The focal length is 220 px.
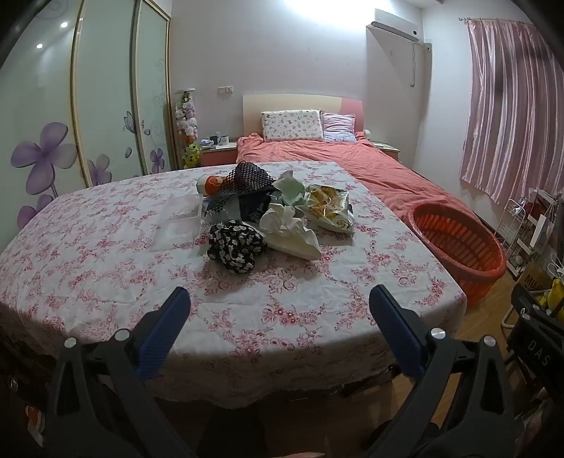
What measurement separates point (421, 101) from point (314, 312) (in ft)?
11.597

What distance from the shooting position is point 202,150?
6.819 feet

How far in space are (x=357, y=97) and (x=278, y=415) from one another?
305.0 centimetres

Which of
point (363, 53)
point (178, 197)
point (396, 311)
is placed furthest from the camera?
point (363, 53)

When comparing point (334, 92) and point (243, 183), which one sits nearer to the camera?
point (243, 183)

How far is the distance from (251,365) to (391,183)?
1.373 metres

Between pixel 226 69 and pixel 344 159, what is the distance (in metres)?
1.655

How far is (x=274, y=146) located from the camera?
1.931 metres

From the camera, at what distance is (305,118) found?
2127 mm

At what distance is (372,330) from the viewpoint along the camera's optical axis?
19.4 cm

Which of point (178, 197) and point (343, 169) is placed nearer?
point (178, 197)

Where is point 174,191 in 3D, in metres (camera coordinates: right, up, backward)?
(-0.255, 0.094, -0.469)

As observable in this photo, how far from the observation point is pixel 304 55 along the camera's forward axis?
6.198ft

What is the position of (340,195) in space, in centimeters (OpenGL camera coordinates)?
(10.6, 6.4, -37.5)

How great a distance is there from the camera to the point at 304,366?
19.2cm

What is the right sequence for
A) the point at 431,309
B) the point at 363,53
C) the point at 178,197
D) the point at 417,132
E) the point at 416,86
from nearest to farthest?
the point at 431,309, the point at 178,197, the point at 363,53, the point at 416,86, the point at 417,132

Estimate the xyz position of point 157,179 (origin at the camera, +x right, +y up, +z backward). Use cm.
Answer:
(-36.5, 15.2, -55.3)

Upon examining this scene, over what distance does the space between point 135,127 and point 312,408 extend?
2.156 meters

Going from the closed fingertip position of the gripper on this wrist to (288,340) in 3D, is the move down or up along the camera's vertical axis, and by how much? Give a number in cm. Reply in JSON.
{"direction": "down", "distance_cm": 7.0}

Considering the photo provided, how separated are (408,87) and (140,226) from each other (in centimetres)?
341.4

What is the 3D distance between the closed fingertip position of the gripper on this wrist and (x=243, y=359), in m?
0.102

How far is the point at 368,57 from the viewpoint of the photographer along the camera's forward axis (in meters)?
1.928

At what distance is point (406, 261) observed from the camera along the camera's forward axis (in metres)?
0.281

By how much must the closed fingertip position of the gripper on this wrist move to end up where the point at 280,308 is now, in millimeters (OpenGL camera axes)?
(0, -48, -90)

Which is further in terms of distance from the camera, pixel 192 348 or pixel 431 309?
pixel 431 309

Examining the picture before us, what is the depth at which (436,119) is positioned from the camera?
83.95 inches

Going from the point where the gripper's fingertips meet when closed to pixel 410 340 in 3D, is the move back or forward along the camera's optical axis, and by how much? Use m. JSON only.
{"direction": "back", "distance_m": 0.064}
